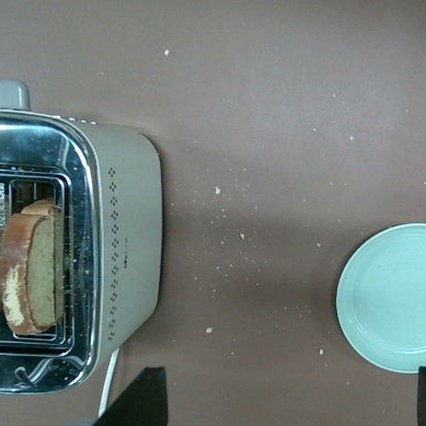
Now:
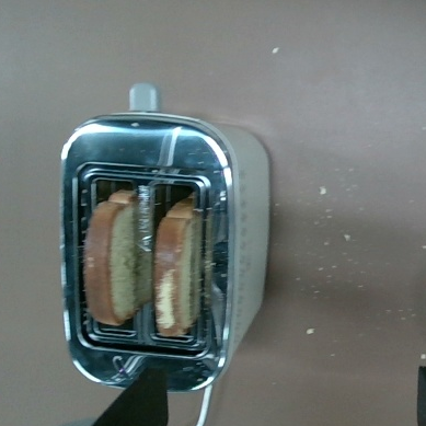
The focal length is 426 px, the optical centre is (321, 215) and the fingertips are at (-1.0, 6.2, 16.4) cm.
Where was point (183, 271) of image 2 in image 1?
[35, 267]
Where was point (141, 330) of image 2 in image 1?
[2, 330]
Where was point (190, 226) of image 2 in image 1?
[46, 222]
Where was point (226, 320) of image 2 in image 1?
[92, 317]
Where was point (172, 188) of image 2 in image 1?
[37, 186]
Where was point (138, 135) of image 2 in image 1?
out of view
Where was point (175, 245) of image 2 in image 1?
[23, 241]
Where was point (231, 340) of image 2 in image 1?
[101, 337]
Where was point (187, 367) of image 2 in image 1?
[52, 366]
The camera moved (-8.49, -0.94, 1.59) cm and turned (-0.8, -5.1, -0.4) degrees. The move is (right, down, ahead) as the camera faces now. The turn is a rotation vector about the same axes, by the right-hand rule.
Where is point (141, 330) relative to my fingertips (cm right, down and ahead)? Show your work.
In image 1: (2, 330)
Lens distortion: small
Without the rotation = (2, 330) rotated by (0.8, 5.1, 0.4) degrees = (58, 315)
Shift in x = 58 - 141 = -83 px
Pixels from centre = 58 - 321 = -263 px
Depth = (focal length * move right - pixels from centre * move ahead) / shift = (426 * (-8.49) - (-263) * 1.59) / (-83) = (-3616.74 - (-418.17)) / (-83) = -3198.57 / (-83) = 38.5 cm
Right of the camera = (x - centre x) * depth / focal length = (141 - 321) * 38.5 / 426 = -16.3 cm
Down from the camera = (y - centre y) * depth / focal length = (330 - 215) * 38.5 / 426 = 10.4 cm
Offset = (right, down, depth) - fingertips = (-16.3, 10.4, 38.5) - (-1.0, 6.2, 16.4) = (-15.3, 4.2, 22.1) cm
Would closing now pinch that exact spot? no
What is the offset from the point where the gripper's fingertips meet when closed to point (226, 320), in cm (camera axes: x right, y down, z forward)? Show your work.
In image 1: (92, 317)
Lens distortion: small
Without the rotation = (92, 317) rotated by (0.8, 5.1, 0.4) degrees = (139, 305)
Shift in x = 139 - 226 = -87 px
Pixels from centre = 139 - 321 = -182 px
Depth = (focal length * move right - pixels from centre * move ahead) / shift = (426 * (-8.49) - (-182) * 1.59) / (-87) = (-3616.74 - (-289.38)) / (-87) = -3327.36 / (-87) = 38.2 cm
Right of the camera = (x - centre x) * depth / focal length = (226 - 321) * 38.2 / 426 = -8.5 cm
Down from the camera = (y - centre y) * depth / focal length = (320 - 215) * 38.2 / 426 = 9.4 cm
Offset = (right, down, depth) - fingertips = (-8.5, 9.4, 38.2) - (-1.0, 6.2, 16.4) = (-7.5, 3.2, 21.8) cm
Would closing now pinch that exact spot? no
